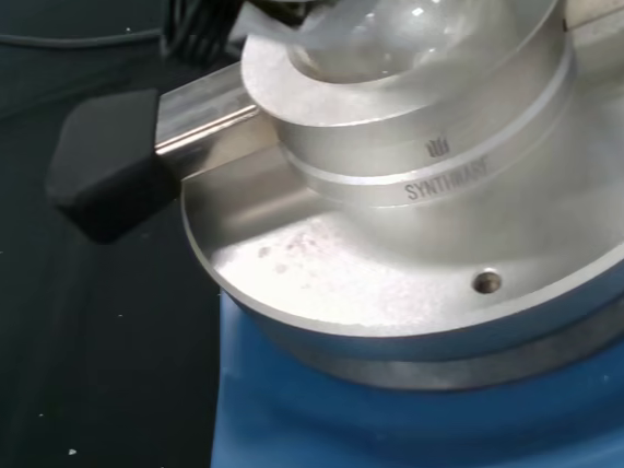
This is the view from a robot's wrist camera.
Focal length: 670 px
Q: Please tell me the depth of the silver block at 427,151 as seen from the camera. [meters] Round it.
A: About 0.15 m.
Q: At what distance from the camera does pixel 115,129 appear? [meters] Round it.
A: 0.18 m, roughly.
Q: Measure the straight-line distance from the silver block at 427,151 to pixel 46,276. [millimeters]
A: Straight line: 249 mm.
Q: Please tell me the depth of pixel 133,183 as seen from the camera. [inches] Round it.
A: Its depth is about 7 in.
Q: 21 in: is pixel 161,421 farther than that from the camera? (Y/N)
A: N
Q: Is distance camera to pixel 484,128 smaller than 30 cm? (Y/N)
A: Y
